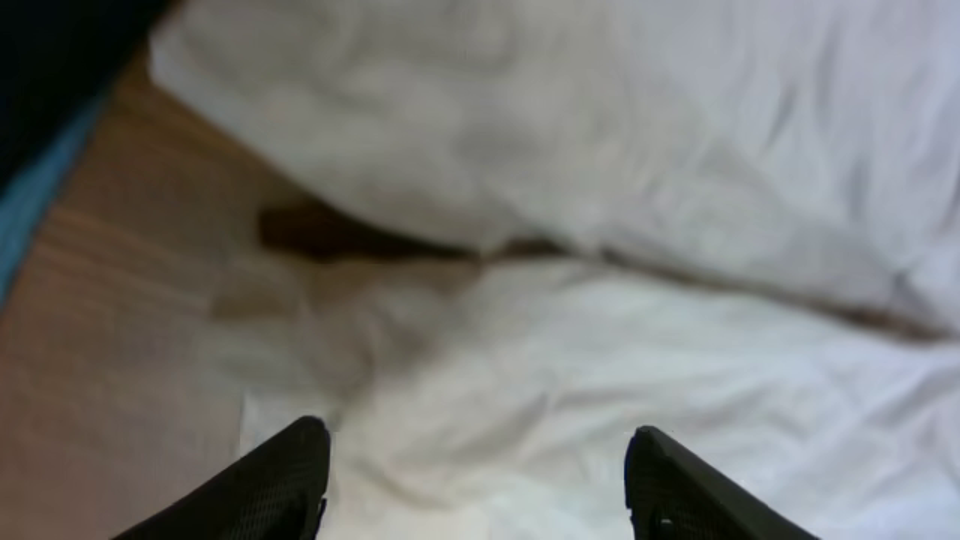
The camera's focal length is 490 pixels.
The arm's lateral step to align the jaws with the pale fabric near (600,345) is 2 inches to the right.
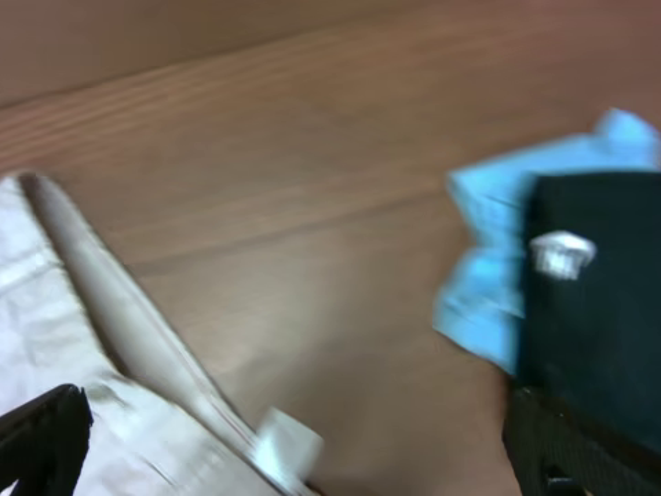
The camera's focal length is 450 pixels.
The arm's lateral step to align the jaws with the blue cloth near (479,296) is 5 inches to the right.
